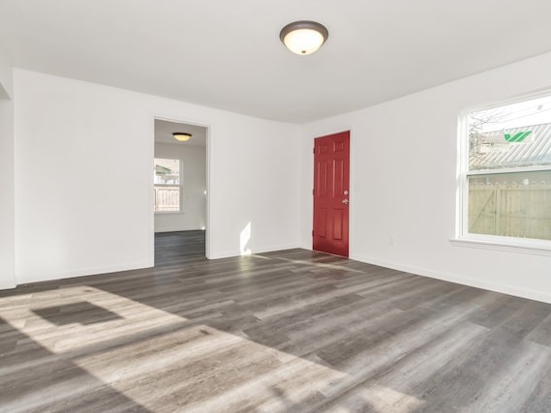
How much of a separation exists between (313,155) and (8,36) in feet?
14.8

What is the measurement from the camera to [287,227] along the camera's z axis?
6.12 m

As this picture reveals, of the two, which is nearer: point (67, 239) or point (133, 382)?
point (133, 382)

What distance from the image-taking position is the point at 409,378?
5.75 feet

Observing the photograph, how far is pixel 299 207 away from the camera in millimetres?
6276

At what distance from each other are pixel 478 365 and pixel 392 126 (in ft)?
11.3

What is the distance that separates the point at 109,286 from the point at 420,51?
170 inches

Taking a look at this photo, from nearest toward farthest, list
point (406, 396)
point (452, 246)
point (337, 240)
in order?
1. point (406, 396)
2. point (452, 246)
3. point (337, 240)

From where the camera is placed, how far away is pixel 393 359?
1959 mm

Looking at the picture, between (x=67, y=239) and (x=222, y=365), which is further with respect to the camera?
(x=67, y=239)

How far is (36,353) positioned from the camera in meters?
2.11

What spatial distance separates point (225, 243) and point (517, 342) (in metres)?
4.17

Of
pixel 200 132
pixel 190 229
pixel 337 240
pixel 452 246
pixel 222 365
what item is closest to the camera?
pixel 222 365

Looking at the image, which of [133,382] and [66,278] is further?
[66,278]

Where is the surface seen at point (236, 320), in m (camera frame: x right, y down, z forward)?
(-0.33, 1.00, 2.60)

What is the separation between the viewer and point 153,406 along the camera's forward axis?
1.56 m

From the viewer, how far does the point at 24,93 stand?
3.65 meters

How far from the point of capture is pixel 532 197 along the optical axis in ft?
10.4

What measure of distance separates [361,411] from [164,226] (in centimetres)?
815

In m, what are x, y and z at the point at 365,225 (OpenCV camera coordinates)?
(1.51, 0.32, 4.88)

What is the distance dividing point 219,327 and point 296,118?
4271 millimetres

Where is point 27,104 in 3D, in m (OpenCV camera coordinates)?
(-2.96, -1.22, 3.67)

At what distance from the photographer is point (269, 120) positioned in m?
5.78
